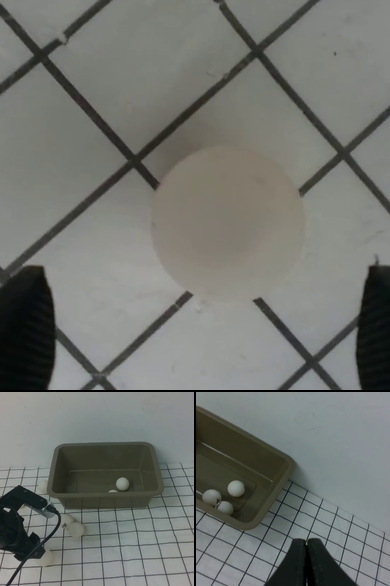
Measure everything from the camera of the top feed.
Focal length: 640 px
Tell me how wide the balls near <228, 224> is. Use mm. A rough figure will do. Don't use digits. Thirty-nine millimetres
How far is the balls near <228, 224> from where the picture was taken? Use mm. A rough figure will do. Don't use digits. One hundred fifty-three millimetres
